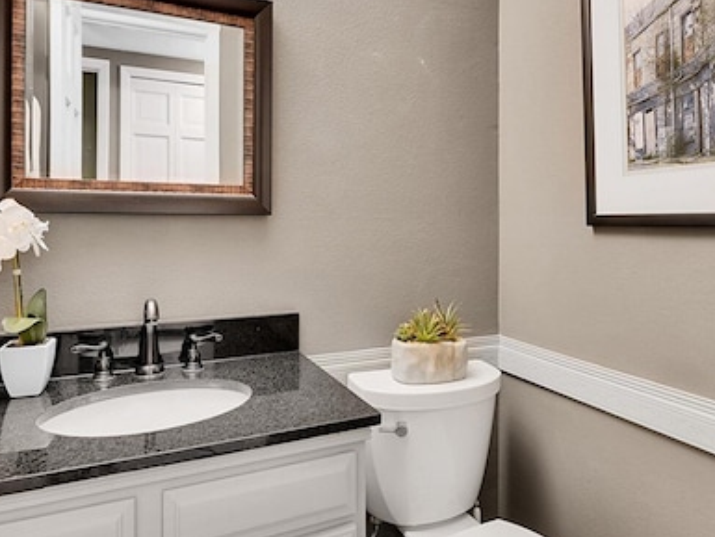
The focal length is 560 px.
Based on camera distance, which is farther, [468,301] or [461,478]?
[468,301]

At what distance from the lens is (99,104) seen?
1.37 metres

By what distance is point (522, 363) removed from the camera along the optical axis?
1739 millimetres

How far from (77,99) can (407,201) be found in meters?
0.93

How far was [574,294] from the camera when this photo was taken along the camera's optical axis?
153 cm

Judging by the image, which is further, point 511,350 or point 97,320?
point 511,350

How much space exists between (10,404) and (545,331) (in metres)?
1.35

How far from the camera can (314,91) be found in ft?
5.15

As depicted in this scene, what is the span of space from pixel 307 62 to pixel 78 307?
871 mm

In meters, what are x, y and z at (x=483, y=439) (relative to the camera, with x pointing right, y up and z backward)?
(0.34, -0.45, -1.51)

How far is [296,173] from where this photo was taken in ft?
5.15

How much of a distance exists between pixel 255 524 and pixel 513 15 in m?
1.59

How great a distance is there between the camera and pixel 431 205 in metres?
1.75

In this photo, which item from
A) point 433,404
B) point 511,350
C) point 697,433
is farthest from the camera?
point 511,350

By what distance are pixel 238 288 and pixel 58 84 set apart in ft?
2.15

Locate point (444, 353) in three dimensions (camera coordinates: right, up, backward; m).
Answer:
(0.23, -0.22, -1.46)

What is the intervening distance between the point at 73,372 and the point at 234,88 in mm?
807

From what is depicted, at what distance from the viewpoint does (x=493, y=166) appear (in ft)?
6.00

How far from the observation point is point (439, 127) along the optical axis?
5.71ft

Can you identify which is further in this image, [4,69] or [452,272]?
[452,272]

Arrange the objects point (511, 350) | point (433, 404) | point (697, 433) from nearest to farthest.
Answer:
point (697, 433) < point (433, 404) < point (511, 350)

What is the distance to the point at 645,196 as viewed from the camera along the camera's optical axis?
1277 millimetres

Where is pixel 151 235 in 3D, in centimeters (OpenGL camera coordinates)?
(-52, 9, -144)
